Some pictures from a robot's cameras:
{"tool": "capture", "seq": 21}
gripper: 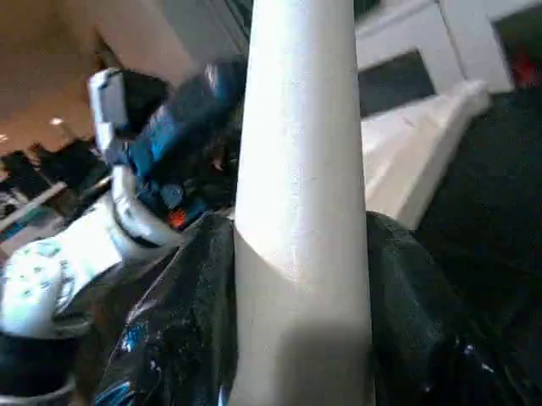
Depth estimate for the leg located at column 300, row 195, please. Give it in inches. 3.5 in.
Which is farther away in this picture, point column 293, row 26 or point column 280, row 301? Point column 293, row 26.
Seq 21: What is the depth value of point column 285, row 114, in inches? 3.9 in.
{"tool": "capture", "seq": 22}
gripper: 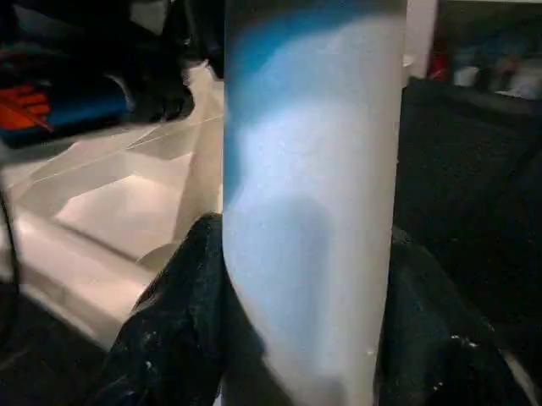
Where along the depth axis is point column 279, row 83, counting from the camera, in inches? 2.8 in.
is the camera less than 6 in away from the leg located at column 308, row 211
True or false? True.
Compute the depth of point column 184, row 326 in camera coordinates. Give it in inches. 2.4 in.
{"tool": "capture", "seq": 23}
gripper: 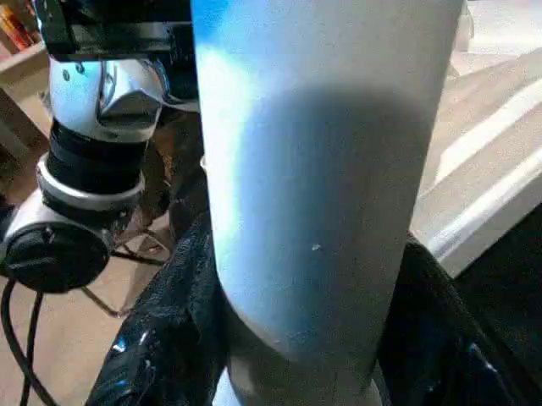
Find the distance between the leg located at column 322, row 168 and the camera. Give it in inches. 2.2 in.
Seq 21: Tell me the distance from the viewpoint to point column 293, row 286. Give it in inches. 3.2 in.
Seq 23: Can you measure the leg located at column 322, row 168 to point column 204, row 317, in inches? 1.5 in.
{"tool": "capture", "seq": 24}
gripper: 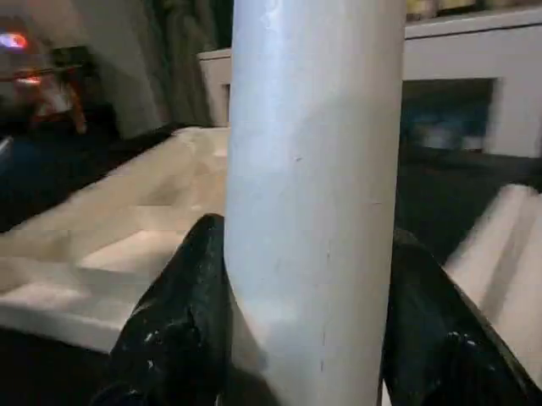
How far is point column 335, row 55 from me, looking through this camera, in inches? 2.7 in.
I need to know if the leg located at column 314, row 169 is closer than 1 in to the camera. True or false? False.
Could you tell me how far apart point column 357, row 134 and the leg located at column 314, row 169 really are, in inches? 0.5 in.
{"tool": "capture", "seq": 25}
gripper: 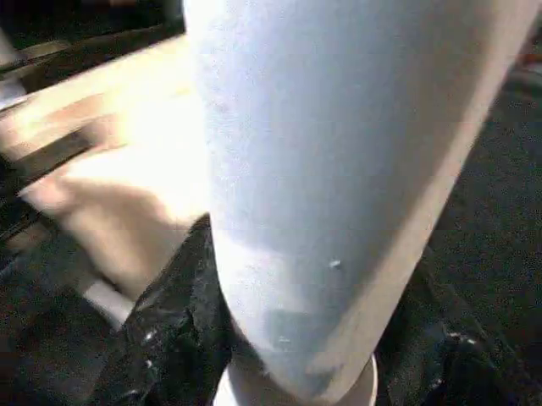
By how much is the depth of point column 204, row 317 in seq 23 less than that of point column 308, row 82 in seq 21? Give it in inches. 1.3 in.
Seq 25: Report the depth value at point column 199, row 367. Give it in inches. 2.6 in.
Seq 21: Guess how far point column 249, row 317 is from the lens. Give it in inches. 3.3 in.
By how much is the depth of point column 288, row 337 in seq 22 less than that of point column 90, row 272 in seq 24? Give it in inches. 8.9 in.
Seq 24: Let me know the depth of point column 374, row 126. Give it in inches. 2.8 in.
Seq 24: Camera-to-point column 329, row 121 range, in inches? 2.7 in.
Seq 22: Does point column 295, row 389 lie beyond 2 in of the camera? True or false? True.
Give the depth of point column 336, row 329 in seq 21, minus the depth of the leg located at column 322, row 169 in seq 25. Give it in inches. 1.3 in.
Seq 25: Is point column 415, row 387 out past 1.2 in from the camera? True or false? True.
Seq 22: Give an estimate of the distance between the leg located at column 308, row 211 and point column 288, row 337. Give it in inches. 1.1 in.
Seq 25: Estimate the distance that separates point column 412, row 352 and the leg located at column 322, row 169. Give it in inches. 2.0 in.
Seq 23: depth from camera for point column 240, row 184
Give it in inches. 2.4 in.
